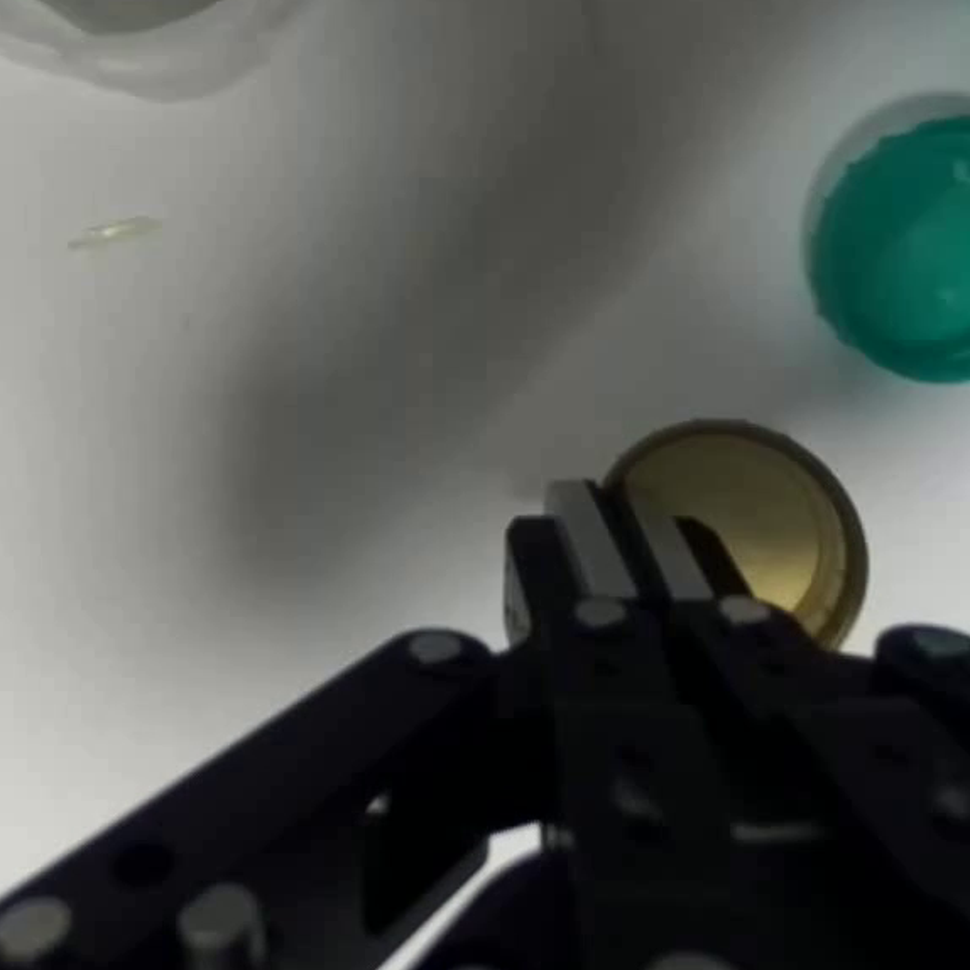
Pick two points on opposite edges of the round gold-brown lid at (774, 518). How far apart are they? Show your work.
Real size ≈ 3.7 cm
Edge pixels: (658, 433), (865, 585)
Apparent size = √((865 - 658)² + (585 - 433)²) = 257 px
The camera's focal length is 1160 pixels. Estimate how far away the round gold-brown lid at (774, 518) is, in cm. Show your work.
Depth = focal length × real size / apparent size = 1160 × 3.7 / 257 = 16.7 cm
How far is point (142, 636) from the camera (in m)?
0.20
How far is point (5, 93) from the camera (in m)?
0.18
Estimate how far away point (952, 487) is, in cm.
19.2
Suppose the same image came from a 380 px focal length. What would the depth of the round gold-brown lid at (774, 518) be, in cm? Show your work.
Depth = focal length × real size / apparent size = 380 × 3.7 / 257 = 5.5 cm
